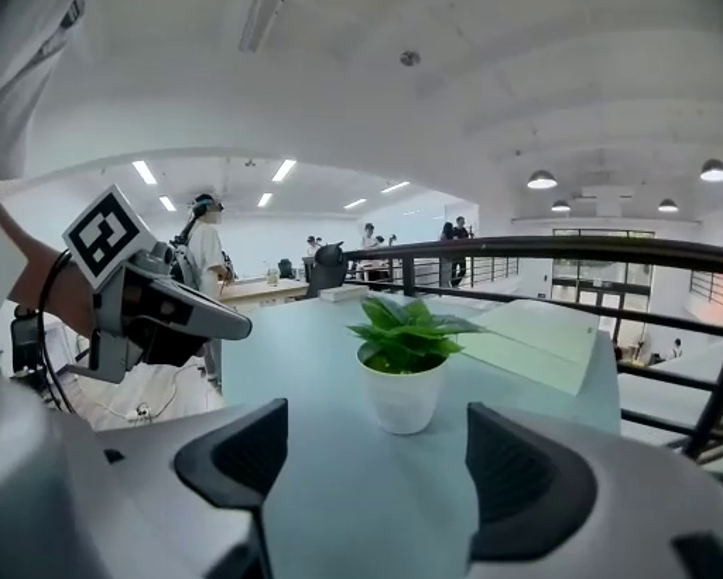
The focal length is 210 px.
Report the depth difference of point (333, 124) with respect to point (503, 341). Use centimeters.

about 190.1 cm

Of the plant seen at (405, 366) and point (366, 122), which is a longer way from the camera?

point (366, 122)

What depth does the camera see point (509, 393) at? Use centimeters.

about 25.1 cm

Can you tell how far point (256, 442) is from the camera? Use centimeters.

about 6.3 cm

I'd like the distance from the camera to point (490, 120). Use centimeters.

about 295.2 cm

